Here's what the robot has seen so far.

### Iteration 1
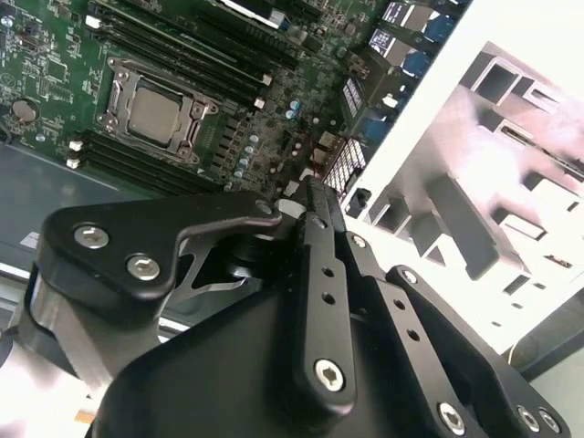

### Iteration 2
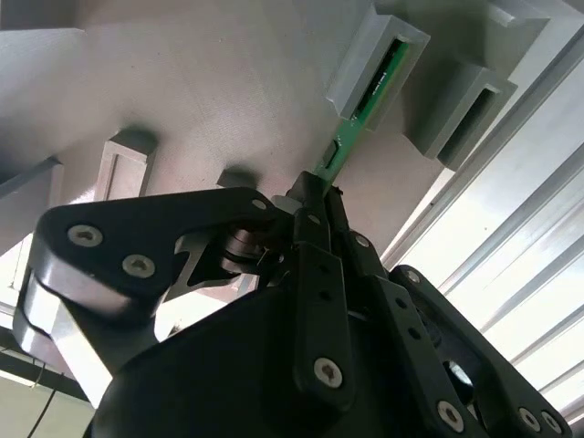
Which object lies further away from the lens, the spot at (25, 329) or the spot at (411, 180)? spot at (411, 180)
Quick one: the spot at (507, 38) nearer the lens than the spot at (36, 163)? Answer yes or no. Yes.
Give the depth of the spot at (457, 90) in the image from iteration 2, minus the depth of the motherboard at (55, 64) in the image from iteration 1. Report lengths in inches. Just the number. -7
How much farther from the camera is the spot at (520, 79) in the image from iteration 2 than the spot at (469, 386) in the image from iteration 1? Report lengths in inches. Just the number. 2
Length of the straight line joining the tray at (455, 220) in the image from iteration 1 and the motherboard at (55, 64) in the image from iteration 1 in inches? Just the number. 15
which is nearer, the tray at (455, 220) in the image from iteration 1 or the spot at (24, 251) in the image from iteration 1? spot at (24, 251) in the image from iteration 1
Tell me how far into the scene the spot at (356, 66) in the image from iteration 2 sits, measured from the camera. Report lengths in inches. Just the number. 5
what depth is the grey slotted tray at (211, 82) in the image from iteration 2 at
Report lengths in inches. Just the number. 6
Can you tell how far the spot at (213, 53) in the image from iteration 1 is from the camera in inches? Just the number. 12
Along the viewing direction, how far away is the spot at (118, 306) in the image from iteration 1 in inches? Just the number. 3
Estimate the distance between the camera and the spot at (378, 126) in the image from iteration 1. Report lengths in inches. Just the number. 8
